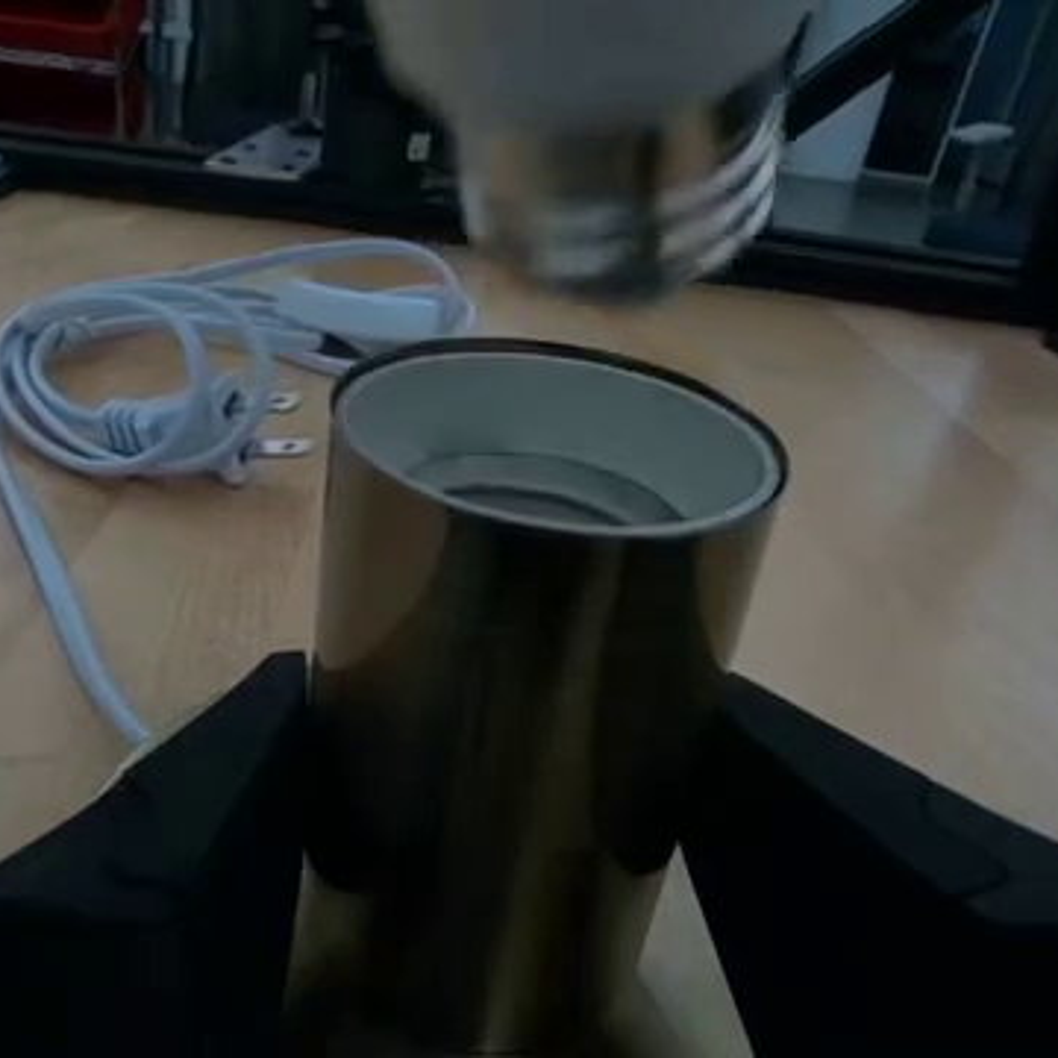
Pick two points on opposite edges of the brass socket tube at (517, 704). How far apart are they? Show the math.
Real size ≈ 3.7 cm
Opposite edges: (310, 688), (708, 720)
Size in the image = sqrt((708 - 310)^2 + (720 - 688)^2) = 399 px
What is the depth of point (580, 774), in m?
0.08
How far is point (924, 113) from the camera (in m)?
3.72
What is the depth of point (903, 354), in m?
0.41
